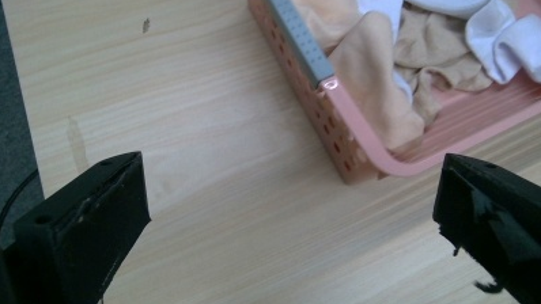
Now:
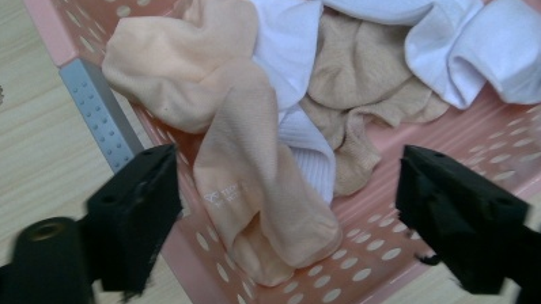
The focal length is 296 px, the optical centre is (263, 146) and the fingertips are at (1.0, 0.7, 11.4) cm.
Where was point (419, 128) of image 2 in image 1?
[469, 95]
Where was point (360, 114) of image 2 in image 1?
[430, 72]
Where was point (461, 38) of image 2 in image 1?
[502, 34]
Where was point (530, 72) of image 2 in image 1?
out of view
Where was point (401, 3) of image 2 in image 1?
[461, 1]
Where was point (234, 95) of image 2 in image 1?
[367, 19]
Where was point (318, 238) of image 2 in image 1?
[414, 127]
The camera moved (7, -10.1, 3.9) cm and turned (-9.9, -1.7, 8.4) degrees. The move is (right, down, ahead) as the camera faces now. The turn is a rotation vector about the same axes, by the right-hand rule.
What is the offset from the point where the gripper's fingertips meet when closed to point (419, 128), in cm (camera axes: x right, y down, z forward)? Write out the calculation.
Match in image 1: (469, 95)
Lens distortion: small
Without the rotation = (469, 95) rotated by (9.9, 1.7, -8.4) degrees = (480, 5)
Shift in y = 5 - 128 = -123 px
Pixels from centre = 5 - 146 = -141 px
Depth = (focal length × move down - pixels from centre × move ahead) / shift = (296 × (-10.1) - (-141) × 3.9) / (-123) = (-2989.6 - (-549.9)) / (-123) = -2439.7 / (-123) = 19.8 cm
Right of the camera = (x - centre x) × depth / focal length = (419 - 263) × 19.8 / 296 = 10.4 cm
Down from the camera = (y - centre y) × depth / focal length = (128 - 146) × 19.8 / 296 = -1.2 cm
From the fingertips = (right, down, depth) - fingertips = (10.4, -1.2, 19.8) - (1.0, 0.7, 11.4) = (9.4, -1.9, 8.4) cm
Would closing now pinch that exact spot? no
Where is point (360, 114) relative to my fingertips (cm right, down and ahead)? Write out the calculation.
Match in image 1: (430, 72)
Lens distortion: small
Without the rotation = (430, 72) rotated by (9.9, 1.7, -8.4) degrees = (436, -14)
Shift in y = -14 - 114 = -128 px
Pixels from centre = -14 - 146 = -160 px
Depth = (focal length × move down - pixels from centre × move ahead) / shift = (296 × (-10.1) - (-160) × 3.9) / (-128) = (-2989.6 - (-624)) / (-128) = -2365.6 / (-128) = 18.5 cm
Right of the camera = (x - centre x) × depth / focal length = (360 - 263) × 18.5 / 296 = 6.1 cm
Down from the camera = (y - centre y) × depth / focal length = (114 - 146) × 18.5 / 296 = -2.0 cm
From the fingertips = (right, down, depth) - fingertips = (6.1, -2.0, 18.5) - (1.0, 0.7, 11.4) = (5.1, -2.7, 7.1) cm
Would closing now pinch that exact spot? no
